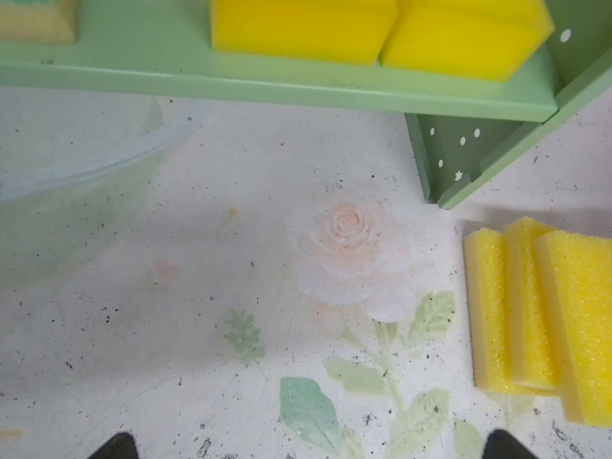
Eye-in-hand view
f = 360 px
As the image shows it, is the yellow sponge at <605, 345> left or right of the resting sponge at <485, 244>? right
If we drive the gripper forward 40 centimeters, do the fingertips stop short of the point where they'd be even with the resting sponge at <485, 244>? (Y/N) N
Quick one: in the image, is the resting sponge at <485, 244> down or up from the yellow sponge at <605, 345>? up
